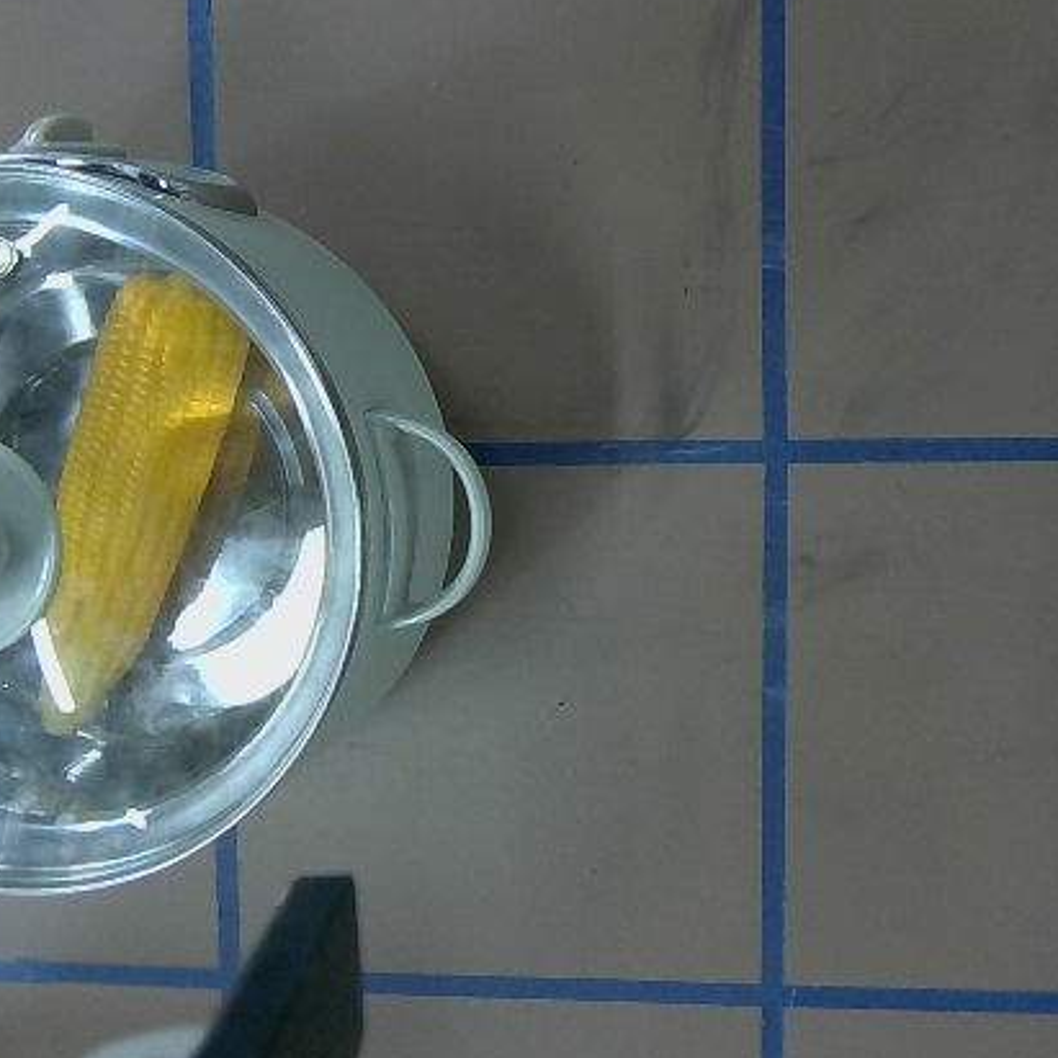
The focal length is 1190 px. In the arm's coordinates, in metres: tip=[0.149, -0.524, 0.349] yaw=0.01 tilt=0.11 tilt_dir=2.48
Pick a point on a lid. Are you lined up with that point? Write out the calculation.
Lid: pixel (47, 691)
Where the gripper would land: (728, 570)
Gap right in the picture ≈ -0.244 m
Gap up in the picture ≈ -0.030 m
Picture right, in the arm's axes = (cos(yaw), sin(yaw)) = (cos(0.01), sin(0.01)) = (1.000, 0.010)
Picture up, in the arm's axes = (-sin(yaw), cos(yaw)) = (-0.010, 1.000)
Move = gap right · picture right + gap up · picture up = -0.244 · (1.000, 0.010) + (-0.030) · (-0.010, 1.000) = (-0.244, -0.032) m
Target = tip + move = (0.149, -0.524) + (-0.244, -0.032) = (-0.095, -0.556) m
Distance to move = √((-0.244)² + (-0.032)²) = 0.246 m
Lined up (within 0.02 m)? 0.246 ≥ 0.02, so no
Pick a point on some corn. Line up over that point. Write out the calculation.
Corn: pixel (158, 402)
Where the gripper would land: (728, 570)
Gap right in the picture ≈ -0.200 m
Gap up in the picture ≈ 0.073 m
Picture right, in the arm's axes = (cos(yaw), sin(yaw)) = (cos(0.01), sin(0.01)) = (1.000, 0.010)
Picture up, in the arm's axes = (-sin(yaw), cos(yaw)) = (-0.010, 1.000)
Move = gap right · picture right + gap up · picture up = -0.200 · (1.000, 0.010) + 0.073 · (-0.010, 1.000) = (-0.201, 0.071) m
Target = tip + move = (0.149, -0.524) + (-0.201, 0.071) = (-0.052, -0.453) m
Distance to move = √((-0.201)² + 0.071²) = 0.213 m
Lined up already (within 0.02 m)? 0.213 ≥ 0.02, so no
